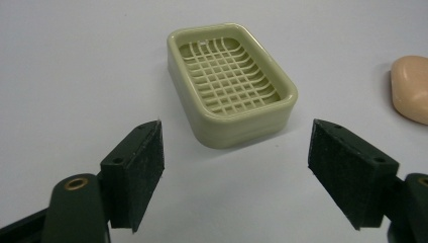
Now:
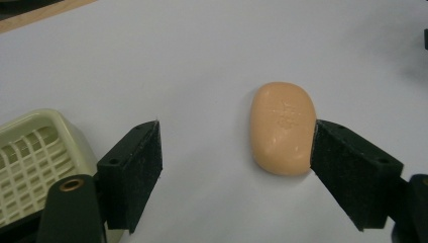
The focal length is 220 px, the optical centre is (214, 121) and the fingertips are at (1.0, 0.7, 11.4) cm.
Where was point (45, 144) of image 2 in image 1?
[228, 49]
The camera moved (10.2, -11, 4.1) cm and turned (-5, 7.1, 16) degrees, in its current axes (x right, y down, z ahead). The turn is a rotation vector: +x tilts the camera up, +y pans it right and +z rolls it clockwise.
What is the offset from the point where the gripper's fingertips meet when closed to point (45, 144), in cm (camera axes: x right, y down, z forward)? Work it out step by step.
Match in image 1: (228, 49)
Lens distortion: small
Without the rotation = (228, 49) rotated by (5, -7.1, -16) degrees = (177, 30)
Parallax in x = 177 - 45 = 132 px
Pixels from centre = 177 - 214 = -37 px
Depth = (focal length · move right - pixels from centre · move ahead) / parallax = (220 · 10.2 - (-37) · 4.1) / 132 = (2244 - (-151.7)) / 132 = 2395.7 / 132 = 18.1 cm
Right of the camera = (x - centre x) · depth / focal length = (45 - 214) · 18.1 / 220 = -13.9 cm
Down from the camera = (y - centre y) · depth / focal length = (144 - 121) · 18.1 / 220 = 1.9 cm
Offset = (right, down, depth) - fingertips = (-13.9, 1.9, 18.1) - (1.0, 0.7, 11.4) = (-14.9, 1.2, 6.7) cm
Between the fingers? no
